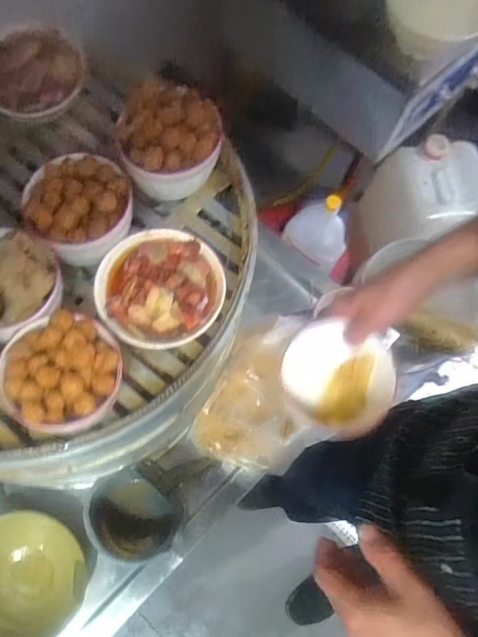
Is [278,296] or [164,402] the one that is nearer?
[164,402]

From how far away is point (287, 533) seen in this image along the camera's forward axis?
1.262m

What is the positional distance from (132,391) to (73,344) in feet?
0.366

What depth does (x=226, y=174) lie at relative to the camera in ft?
2.200

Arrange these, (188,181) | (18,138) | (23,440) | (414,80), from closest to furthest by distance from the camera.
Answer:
(23,440), (188,181), (18,138), (414,80)

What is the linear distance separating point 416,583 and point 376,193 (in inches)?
46.72

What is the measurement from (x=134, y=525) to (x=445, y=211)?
1.104 m

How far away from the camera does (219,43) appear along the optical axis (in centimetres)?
124.1

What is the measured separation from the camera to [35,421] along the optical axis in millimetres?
409

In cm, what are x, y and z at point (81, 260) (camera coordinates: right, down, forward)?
(-19.9, -6.1, 54.9)

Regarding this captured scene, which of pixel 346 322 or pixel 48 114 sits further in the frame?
pixel 48 114

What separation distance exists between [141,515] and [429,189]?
1204 mm

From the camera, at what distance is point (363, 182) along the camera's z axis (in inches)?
52.99

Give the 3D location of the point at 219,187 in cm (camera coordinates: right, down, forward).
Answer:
(-3.7, -16.0, 66.5)

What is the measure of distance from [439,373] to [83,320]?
53.87 inches

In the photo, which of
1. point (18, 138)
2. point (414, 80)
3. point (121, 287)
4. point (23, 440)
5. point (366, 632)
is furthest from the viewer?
point (414, 80)

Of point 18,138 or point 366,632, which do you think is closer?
point 366,632

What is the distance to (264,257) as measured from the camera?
952 millimetres

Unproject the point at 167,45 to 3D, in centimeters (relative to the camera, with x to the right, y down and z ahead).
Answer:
(-19.1, -60.3, 121.1)

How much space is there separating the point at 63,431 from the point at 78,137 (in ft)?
1.477

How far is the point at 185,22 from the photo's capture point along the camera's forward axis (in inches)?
42.53

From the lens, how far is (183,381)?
0.517 m

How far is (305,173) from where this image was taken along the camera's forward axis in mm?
1630
